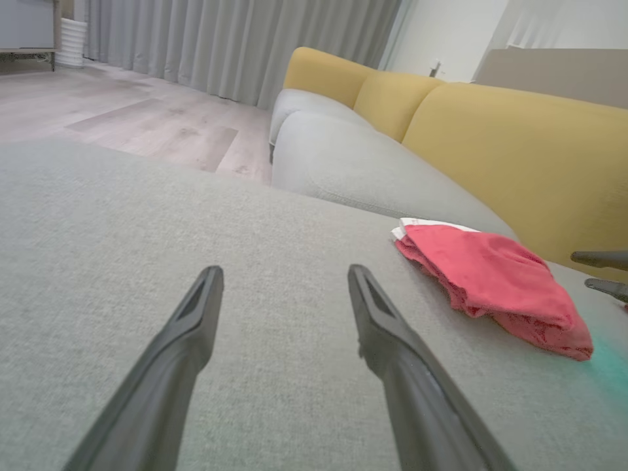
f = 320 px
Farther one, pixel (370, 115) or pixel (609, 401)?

Pixel (370, 115).

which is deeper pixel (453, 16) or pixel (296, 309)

Pixel (453, 16).

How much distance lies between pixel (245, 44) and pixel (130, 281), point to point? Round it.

372 cm.

